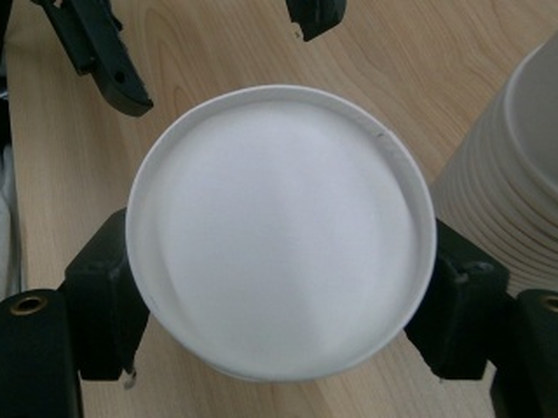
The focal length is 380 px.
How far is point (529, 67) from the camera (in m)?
0.109
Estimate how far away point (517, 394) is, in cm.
6.3
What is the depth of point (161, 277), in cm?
7.5
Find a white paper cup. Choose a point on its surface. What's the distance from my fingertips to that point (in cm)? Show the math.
Where the fingertips would meet: at (266, 230), depth ≈ 11.2 cm
White paper cup: at (281, 237), depth ≈ 7.7 cm
Ahead = object depth - fingertip depth = 7.7 - 11.2 = -3.5 cm
Right of the fingertips ≈ 0.0 cm
Down from the fingertips ≈ -0.1 cm
Total distance = √(ahead² + right² + down²) = √((-3.5)² + 0.0² + (-0.1)²) = 3.5 cm
